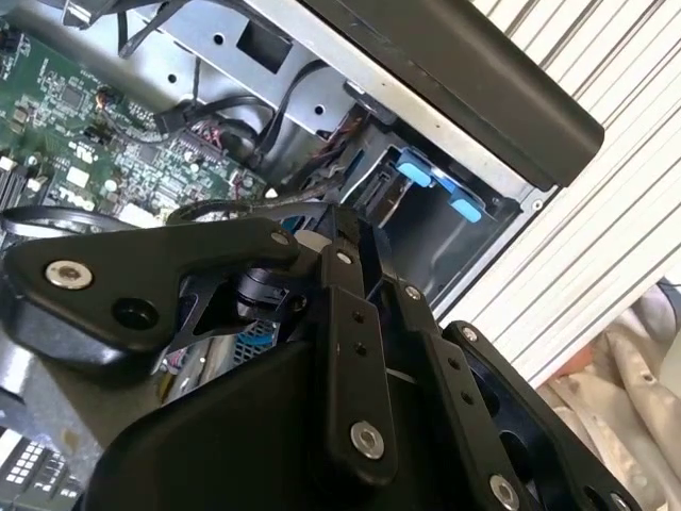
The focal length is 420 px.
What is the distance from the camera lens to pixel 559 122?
0.567ft

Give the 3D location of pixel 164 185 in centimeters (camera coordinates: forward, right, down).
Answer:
(32.2, -13.4, -5.3)

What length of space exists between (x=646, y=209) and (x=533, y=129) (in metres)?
0.29

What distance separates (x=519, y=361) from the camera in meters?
0.46

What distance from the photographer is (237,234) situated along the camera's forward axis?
10.1 centimetres

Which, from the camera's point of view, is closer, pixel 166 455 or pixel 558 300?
pixel 166 455

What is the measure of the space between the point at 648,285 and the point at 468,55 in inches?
15.76

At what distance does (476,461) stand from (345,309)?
0.125ft

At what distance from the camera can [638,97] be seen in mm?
336

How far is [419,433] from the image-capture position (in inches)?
3.09

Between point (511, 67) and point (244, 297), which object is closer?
point (244, 297)

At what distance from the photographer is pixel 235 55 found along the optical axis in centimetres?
21.6

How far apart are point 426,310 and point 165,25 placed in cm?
19.1

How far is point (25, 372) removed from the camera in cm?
6.3

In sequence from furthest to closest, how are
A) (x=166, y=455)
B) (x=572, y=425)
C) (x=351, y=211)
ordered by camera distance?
(x=572, y=425) → (x=351, y=211) → (x=166, y=455)

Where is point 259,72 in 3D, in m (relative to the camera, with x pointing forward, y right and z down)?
(0.220, -0.042, -0.095)

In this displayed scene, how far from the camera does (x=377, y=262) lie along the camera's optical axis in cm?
13.5

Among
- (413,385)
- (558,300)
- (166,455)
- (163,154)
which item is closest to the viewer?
(166,455)

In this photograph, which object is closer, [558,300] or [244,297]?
[244,297]

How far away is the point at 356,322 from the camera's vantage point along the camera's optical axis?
9.2 cm

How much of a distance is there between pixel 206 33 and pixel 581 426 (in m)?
0.69

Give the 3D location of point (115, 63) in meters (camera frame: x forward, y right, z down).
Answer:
(0.292, -0.157, -0.134)

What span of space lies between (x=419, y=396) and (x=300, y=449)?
0.03 metres
